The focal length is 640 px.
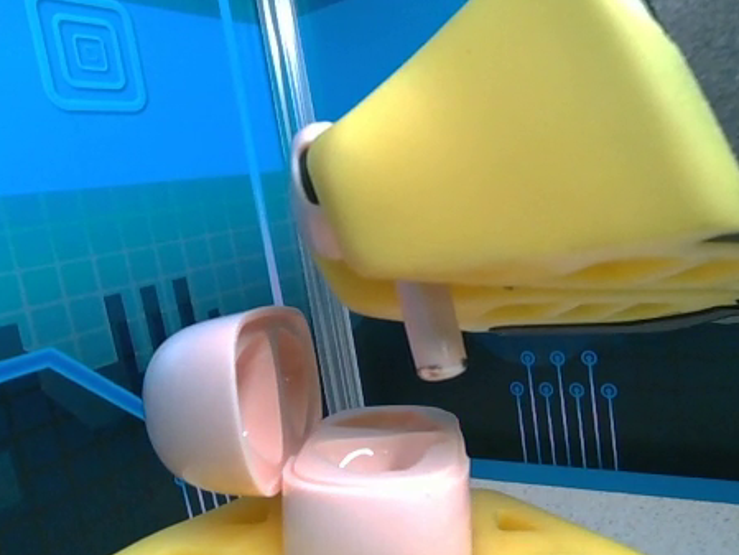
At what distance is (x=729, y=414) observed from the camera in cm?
65.8

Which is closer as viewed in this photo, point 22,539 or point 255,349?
point 255,349

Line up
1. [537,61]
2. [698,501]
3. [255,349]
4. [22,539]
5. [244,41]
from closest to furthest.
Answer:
1. [537,61]
2. [255,349]
3. [22,539]
4. [698,501]
5. [244,41]

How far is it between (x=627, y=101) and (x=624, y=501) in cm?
68.6

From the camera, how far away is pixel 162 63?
714mm

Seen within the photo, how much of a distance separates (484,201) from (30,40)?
25.80 inches

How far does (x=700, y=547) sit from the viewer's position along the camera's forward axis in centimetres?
55.1

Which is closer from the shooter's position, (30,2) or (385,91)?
(385,91)

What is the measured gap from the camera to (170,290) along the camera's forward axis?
700 millimetres

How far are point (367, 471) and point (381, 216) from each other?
0.03 metres

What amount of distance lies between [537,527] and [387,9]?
78.8 cm

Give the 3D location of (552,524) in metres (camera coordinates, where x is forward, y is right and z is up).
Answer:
(0.074, 0.021, -0.029)

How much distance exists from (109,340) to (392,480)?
63.0 centimetres

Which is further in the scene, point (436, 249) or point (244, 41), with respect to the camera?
point (244, 41)

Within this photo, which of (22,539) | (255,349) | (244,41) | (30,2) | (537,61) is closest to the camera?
(537,61)

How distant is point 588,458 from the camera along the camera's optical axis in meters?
0.75

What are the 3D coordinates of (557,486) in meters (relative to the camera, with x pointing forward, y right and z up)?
(0.716, 0.212, -0.237)

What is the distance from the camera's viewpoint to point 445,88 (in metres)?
0.06

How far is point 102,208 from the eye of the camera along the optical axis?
25.23 inches

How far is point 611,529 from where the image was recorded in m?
0.60

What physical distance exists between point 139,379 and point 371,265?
0.65m

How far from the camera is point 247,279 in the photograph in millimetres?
798

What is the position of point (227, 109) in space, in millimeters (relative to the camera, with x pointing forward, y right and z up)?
(790, -173, 205)
